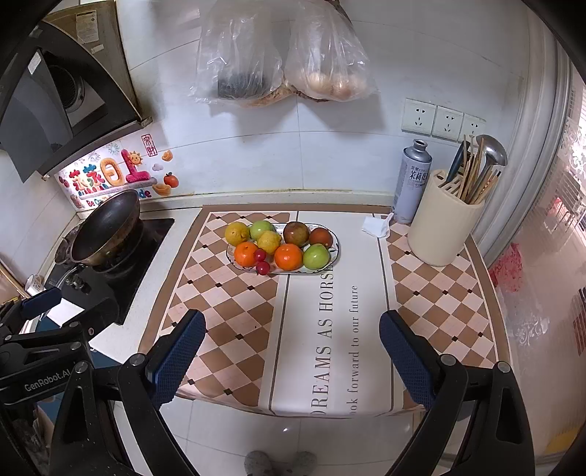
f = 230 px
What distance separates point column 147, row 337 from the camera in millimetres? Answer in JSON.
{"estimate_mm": 433}
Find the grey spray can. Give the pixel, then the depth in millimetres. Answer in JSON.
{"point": [412, 181], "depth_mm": 495}
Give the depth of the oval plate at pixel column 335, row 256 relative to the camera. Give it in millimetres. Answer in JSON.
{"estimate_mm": 514}
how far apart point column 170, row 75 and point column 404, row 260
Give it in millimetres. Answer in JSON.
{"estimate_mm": 776}
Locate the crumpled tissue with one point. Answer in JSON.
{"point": [377, 226]}
